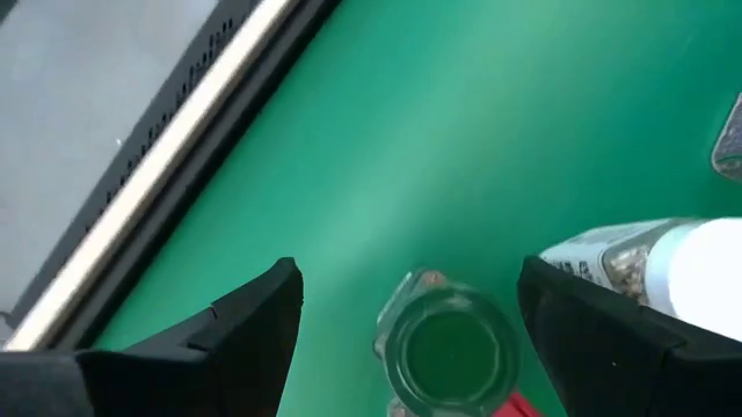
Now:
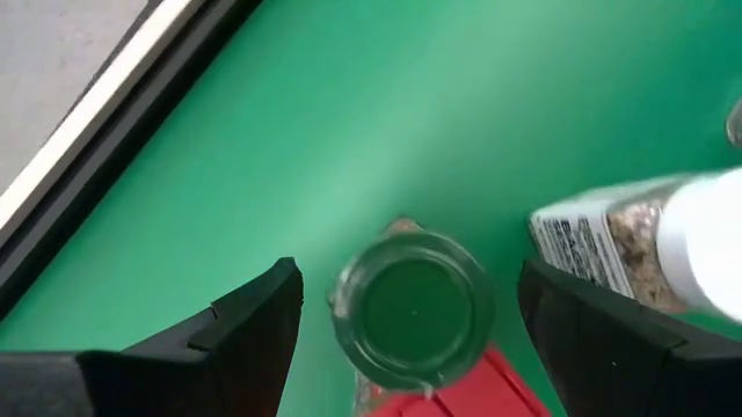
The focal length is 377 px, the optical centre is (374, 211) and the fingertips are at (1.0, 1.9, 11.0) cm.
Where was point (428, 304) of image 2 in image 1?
[462, 348]
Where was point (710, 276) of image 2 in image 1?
[691, 315]
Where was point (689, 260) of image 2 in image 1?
[671, 300]
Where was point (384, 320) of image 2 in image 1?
[426, 363]
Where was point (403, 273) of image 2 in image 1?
[439, 323]
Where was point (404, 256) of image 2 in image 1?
[439, 309]
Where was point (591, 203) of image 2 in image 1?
[590, 246]
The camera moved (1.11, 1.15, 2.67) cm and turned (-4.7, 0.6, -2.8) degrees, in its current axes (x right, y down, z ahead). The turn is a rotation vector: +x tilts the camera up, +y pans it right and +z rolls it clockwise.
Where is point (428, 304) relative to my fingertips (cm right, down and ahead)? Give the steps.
Match in image 1: (462, 348)
Lens distortion: small
Without the rotation = (462, 348) rotated by (4.7, -0.6, 2.8) degrees = (450, 318)
Disparity in x = 450 − 428 = 22 px
Pixels from centre = 450 − 374 = 76 px
Depth = (focal length × move right − pixels from centre × move ahead) / disparity = (377 × 1.11 − 76 × 2.67) / 22 = (418.47 − 202.92) / 22 = 215.55 / 22 = 9.8 cm
Right of the camera = (x − centre x) × depth / focal length = (428 − 374) × 9.8 / 377 = 1.4 cm
Down from the camera = (y − centre y) × depth / focal length = (304 − 211) × 9.8 / 377 = 2.4 cm
Offset = (right, down, depth) − fingertips = (1.4, 2.4, 9.8) − (1.0, 1.9, 11.0) = (0.4, 0.5, -1.2) cm
If I closed now, would that point be between the fingertips? yes
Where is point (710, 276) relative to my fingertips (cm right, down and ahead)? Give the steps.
Match in image 1: (691, 315)
Lens distortion: small
Without the rotation = (691, 315) rotated by (4.7, -0.6, 2.8) degrees = (673, 296)
Disparity in x = 673 − 710 = -37 px
Pixels from centre = 673 − 374 = 299 px
Depth = (focal length × move right − pixels from centre × move ahead) / disparity = (377 × 1.11 − 299 × 2.67) / (-37) = (418.47 − 798.33) / (-37) = -379.86 / (-37) = 10.3 cm
Right of the camera = (x − centre x) × depth / focal length = (710 − 374) × 10.3 / 377 = 9.2 cm
Down from the camera = (y − centre y) × depth / focal length = (276 − 211) × 10.3 / 377 = 1.8 cm
Offset = (right, down, depth) − fingertips = (9.2, 1.8, 10.3) − (1.0, 1.9, 11.0) = (8.2, -0.1, -0.7) cm
If I closed now, would that point be between the fingertips? no
